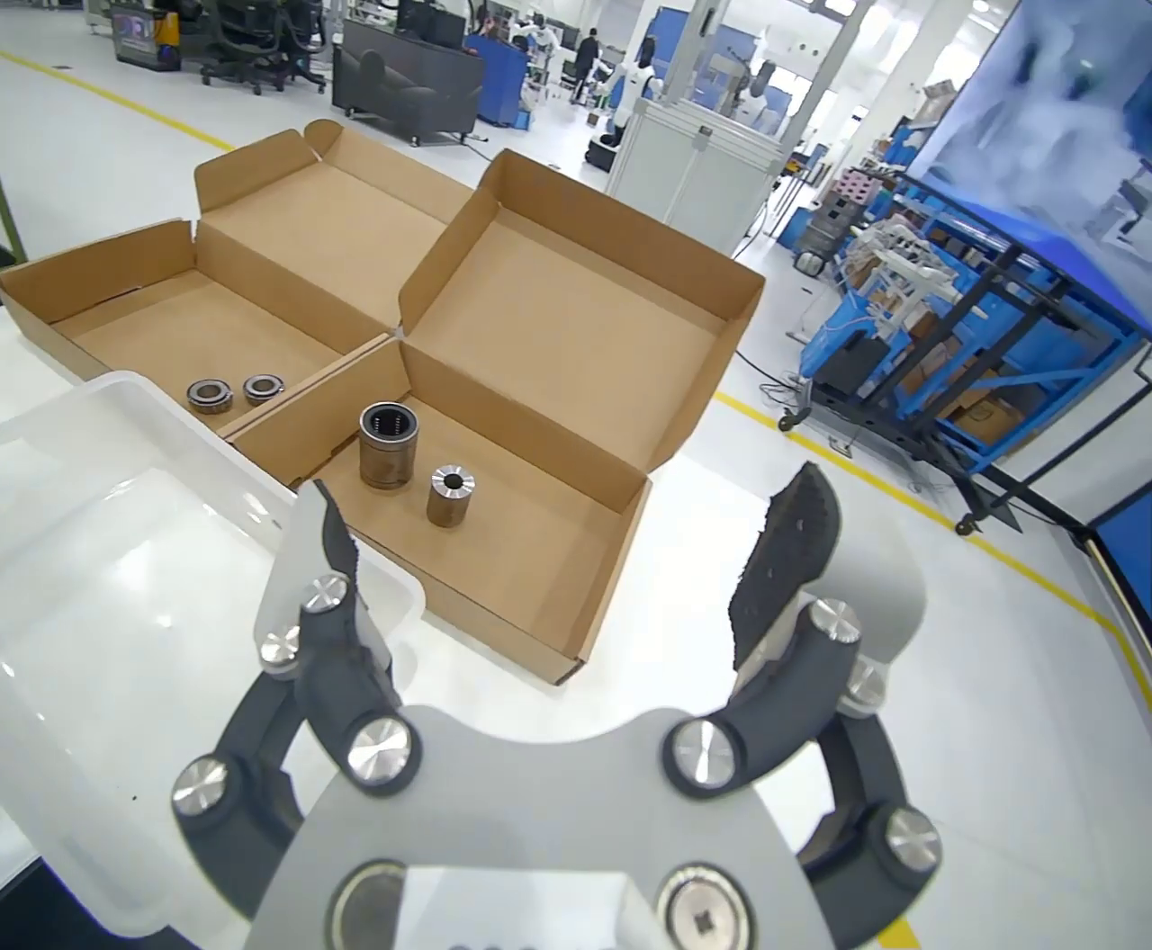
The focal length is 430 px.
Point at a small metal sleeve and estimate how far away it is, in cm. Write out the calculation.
Position in the image: (454, 486)
Opposite edges: (441, 526), (457, 465)
Size in the image = √((457 − 441)² + (526 − 465)²) = 63 px
Physical size ≈ 5.9 cm
Depth = focal length × physical size ÷ size in the image = 430 × 5.9 ÷ 63 = 40.3 cm
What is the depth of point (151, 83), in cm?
248.7
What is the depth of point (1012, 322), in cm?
173.3
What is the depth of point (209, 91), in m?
2.621
